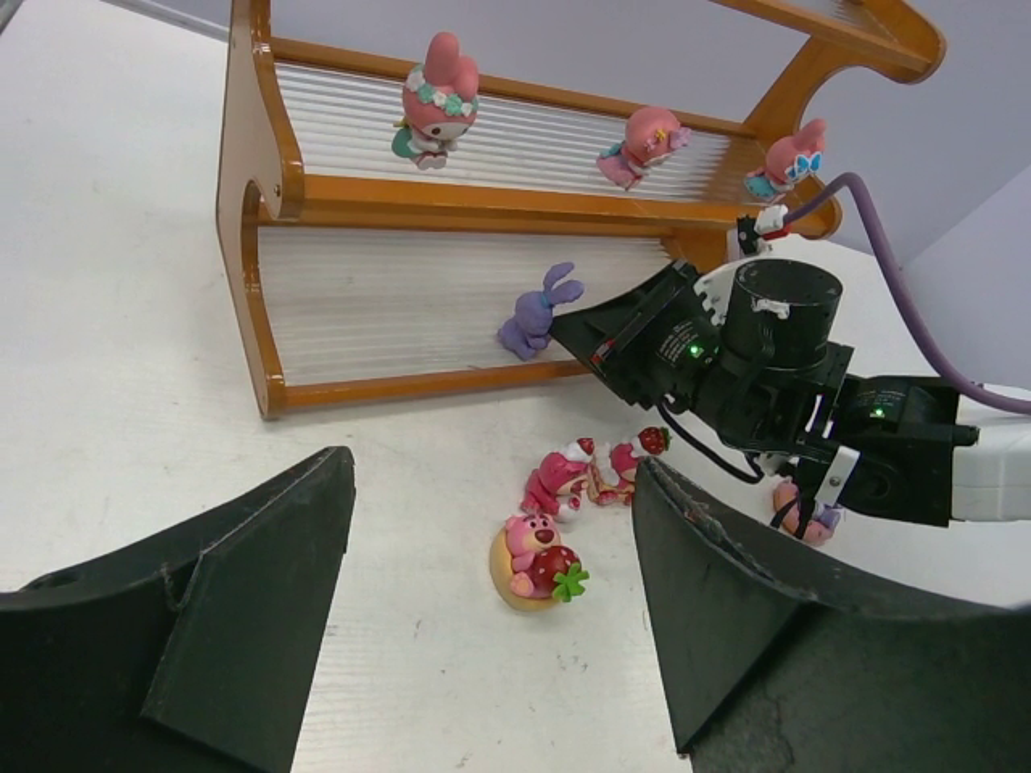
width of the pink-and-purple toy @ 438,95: 4.1 cm
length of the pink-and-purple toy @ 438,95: 6.6 cm
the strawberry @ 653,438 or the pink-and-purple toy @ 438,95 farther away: the strawberry
